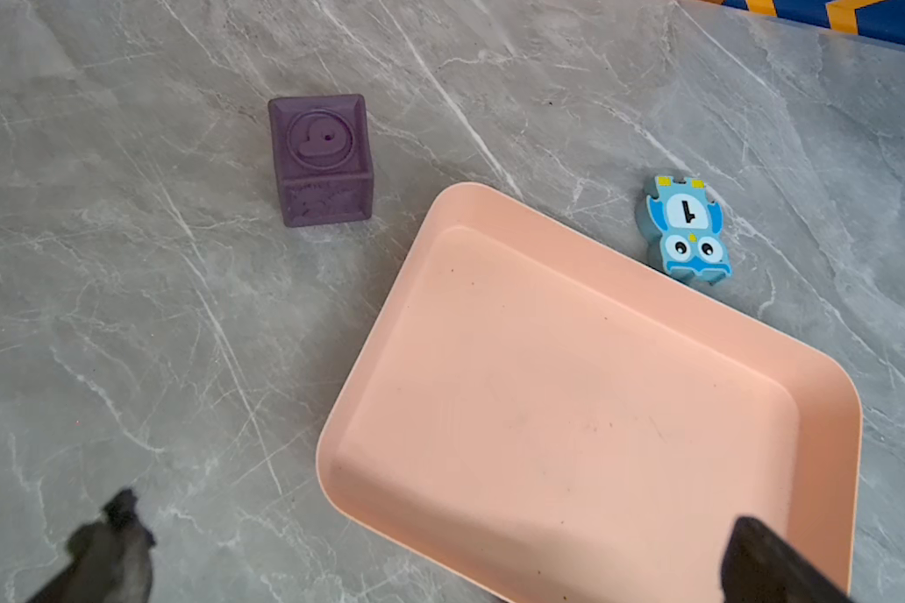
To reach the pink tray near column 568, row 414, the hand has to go right.
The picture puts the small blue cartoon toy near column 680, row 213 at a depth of 39.4cm.
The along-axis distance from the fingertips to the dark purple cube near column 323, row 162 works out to 24.9cm.
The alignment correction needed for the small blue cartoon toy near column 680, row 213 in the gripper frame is 15.8cm right and 8.8cm down.
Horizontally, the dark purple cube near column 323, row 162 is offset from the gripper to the left.
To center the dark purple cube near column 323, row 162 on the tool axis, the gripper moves 6.8cm left and 3.7cm down.
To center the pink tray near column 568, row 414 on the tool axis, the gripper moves 7.4cm right and 16.4cm down.
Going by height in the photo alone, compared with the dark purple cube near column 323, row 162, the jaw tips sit lower.
